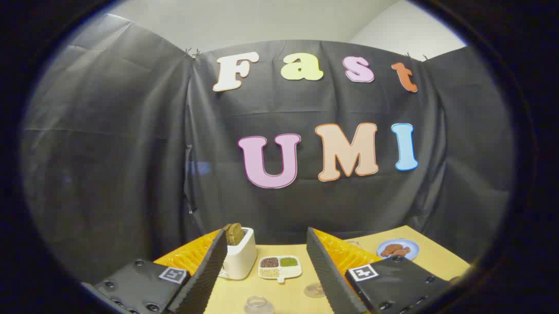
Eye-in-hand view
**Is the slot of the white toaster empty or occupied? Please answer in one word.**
Occupied

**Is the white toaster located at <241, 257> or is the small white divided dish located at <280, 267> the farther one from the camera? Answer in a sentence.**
Out of the white toaster located at <241, 257> and the small white divided dish located at <280, 267>, the one further from the camera is the small white divided dish.

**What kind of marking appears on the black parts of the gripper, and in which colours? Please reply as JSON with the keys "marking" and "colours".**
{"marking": "square fiducial-style tags", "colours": ["black", "white"]}

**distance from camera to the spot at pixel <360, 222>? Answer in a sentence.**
The spot at pixel <360, 222> lies at roughly 82.2 cm from the camera.

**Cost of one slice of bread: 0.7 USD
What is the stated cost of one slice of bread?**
The stated cost of one slice of bread is 0.7 USD.

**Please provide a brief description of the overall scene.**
The photograph shows a wide-angle view of a light yellow tabletop holding a white toaster, a small divided dish and a blue plate, among other small items. Two gripper fingers with yellow and black parts extend in from the bottom edge. Behind the table hangs a black cloth backdrop bearing large colourful letters.

